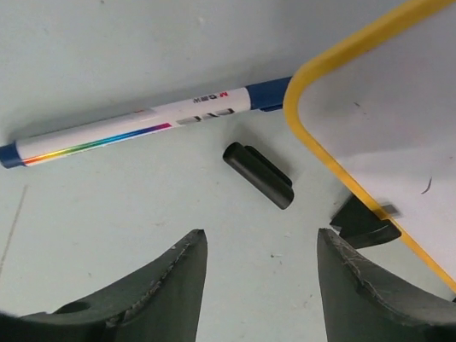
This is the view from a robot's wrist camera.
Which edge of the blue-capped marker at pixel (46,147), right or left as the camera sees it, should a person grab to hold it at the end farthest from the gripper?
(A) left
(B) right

A

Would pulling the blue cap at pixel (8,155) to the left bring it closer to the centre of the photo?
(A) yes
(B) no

B

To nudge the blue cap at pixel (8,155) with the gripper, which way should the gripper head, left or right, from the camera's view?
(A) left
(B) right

A

